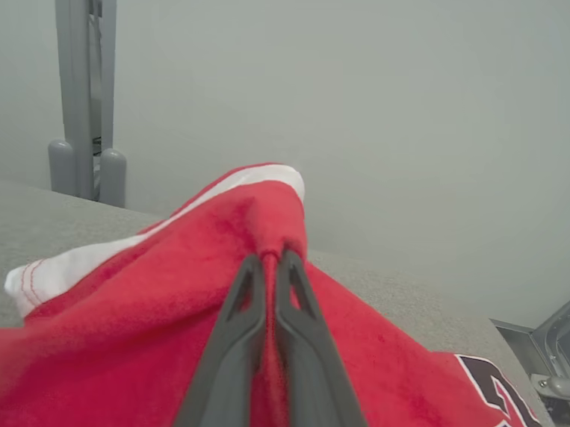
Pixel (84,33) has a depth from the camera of 18.7 in.
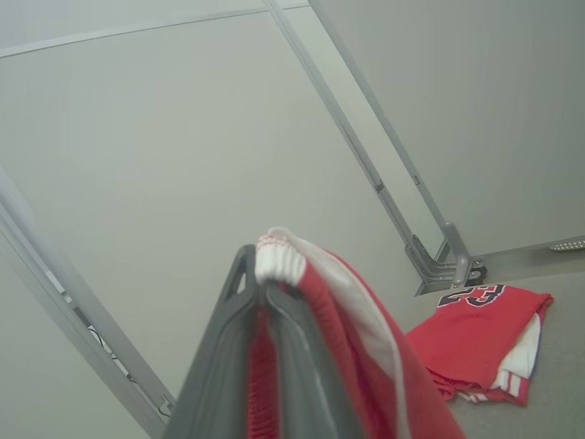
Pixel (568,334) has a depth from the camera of 15.5 in.
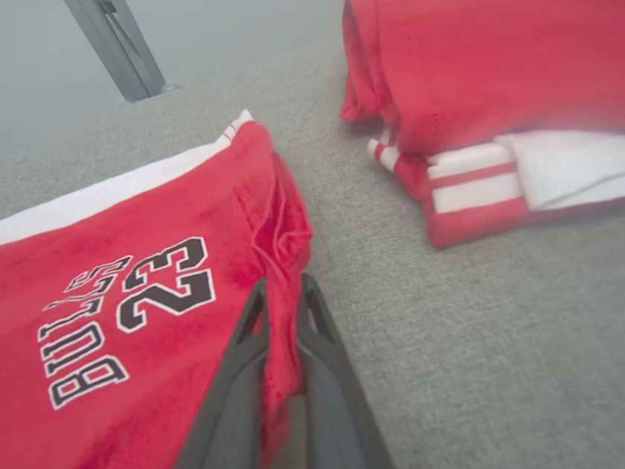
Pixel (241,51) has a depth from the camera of 22.4 in.
